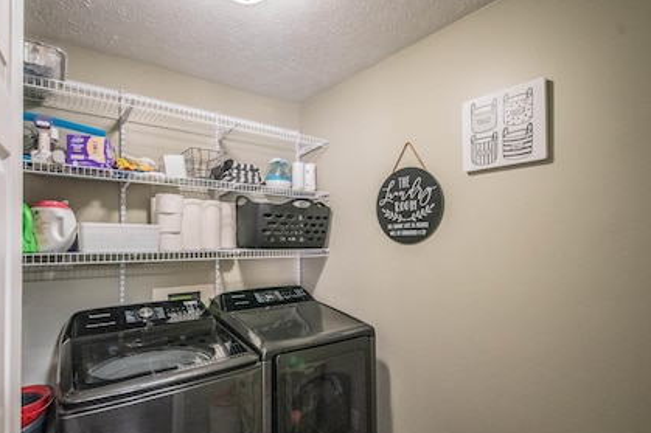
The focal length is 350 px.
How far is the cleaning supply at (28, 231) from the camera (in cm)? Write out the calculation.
Edges: (25, 202), (25, 253)
Real size: about 19.7 cm
Size in the image = 253 - 202 = 51 px
Distance from the camera = focal length * real size / size in the image = 350 * 19.7 / 51 = 135.2 cm
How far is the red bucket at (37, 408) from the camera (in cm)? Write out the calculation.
Edges: (29, 385), (29, 426)
Real size: about 16.3 cm
Size in the image = 426 - 385 = 41 px
Distance from the camera = focal length * real size / size in the image = 350 * 16.3 / 41 = 139.1 cm
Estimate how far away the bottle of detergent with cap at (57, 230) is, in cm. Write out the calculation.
Edges: (54, 200), (54, 252)
Real size: about 20.9 cm
Size in the image = 252 - 200 = 52 px
Distance from the camera = focal length * real size / size in the image = 350 * 20.9 / 52 = 140.7 cm
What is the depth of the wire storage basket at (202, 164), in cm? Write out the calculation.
Edges: (183, 156), (228, 156)
Real size: about 24.3 cm
Size in the image = 228 - 183 = 45 px
Distance from the camera = focal length * real size / size in the image = 350 * 24.3 / 45 = 189.0 cm
